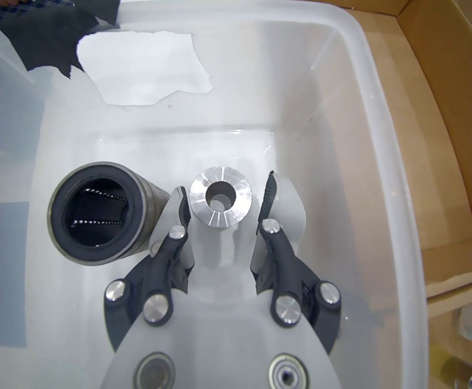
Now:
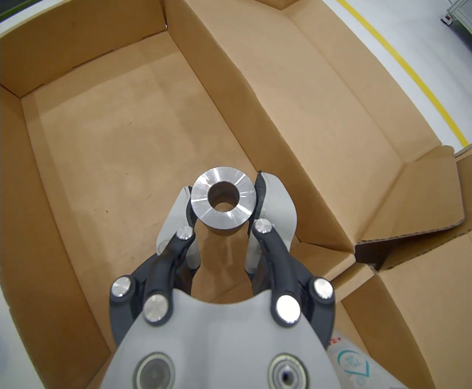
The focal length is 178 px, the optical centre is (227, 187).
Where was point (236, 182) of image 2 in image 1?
moved
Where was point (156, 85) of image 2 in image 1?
[387, 53]
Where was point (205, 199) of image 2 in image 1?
moved
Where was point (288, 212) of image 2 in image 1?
moved
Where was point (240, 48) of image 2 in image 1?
out of view
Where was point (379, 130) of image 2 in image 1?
out of view
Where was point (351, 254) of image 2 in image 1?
out of view
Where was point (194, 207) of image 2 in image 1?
moved
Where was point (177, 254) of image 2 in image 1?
on the gripper
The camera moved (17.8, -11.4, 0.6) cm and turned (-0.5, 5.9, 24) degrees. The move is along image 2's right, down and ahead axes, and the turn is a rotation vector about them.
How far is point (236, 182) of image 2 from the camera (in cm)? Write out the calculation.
Same point in image 1: it moved, so can't triangulate
Estimated depth ≈ 11.0 cm
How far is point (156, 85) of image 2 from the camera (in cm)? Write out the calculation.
Same point in image 1: (387, 53)
Lens distortion: too large to triangulate
Estimated depth ≈ 20.3 cm
